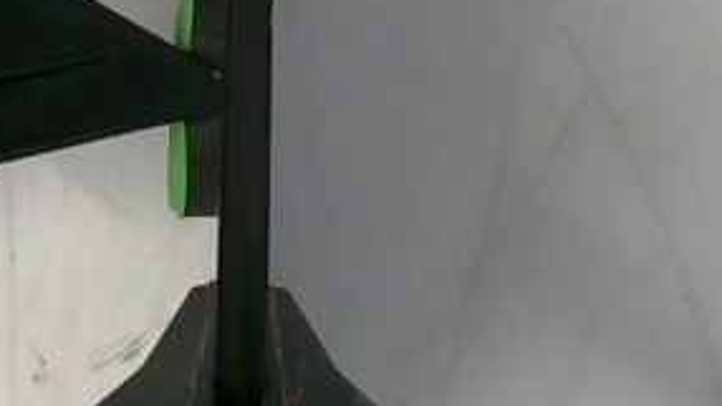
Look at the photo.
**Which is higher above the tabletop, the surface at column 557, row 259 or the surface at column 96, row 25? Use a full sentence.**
Of the surface at column 557, row 259 and the surface at column 96, row 25, the surface at column 96, row 25 is higher.

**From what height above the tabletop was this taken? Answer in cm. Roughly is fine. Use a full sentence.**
The camera is 25 centimeters above the tabletop.

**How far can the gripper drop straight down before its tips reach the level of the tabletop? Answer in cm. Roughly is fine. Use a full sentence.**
The fingertips are 13 centimeters off the tabletop.

